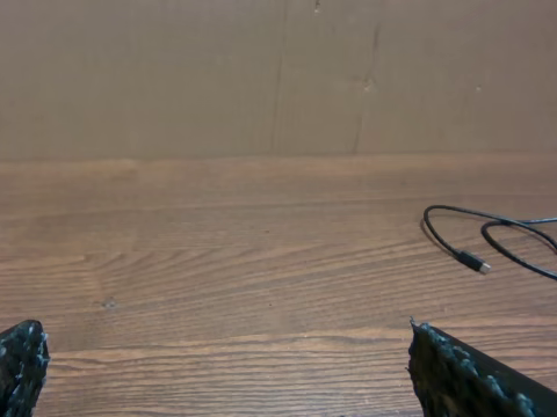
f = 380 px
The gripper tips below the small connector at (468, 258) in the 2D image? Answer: yes
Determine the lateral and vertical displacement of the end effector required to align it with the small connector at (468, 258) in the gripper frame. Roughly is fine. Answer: right by 25 cm, down by 15 cm
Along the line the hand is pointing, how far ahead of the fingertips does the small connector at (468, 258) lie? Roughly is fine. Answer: 26 cm
